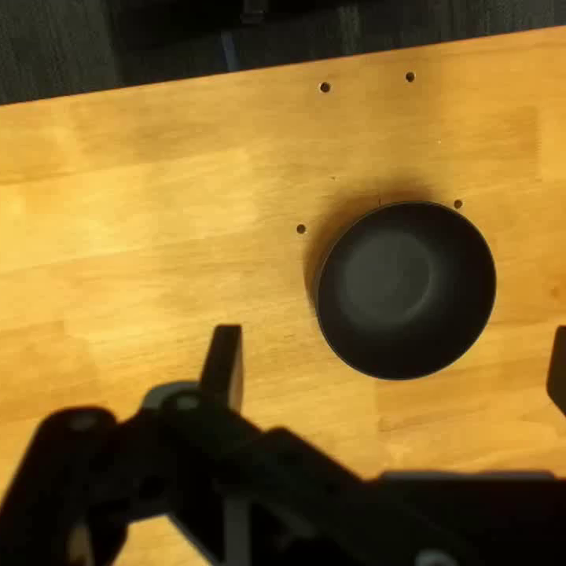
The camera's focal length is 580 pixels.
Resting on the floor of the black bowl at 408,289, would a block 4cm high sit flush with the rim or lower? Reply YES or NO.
YES
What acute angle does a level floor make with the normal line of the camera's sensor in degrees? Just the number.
73
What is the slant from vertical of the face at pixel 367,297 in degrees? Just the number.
88
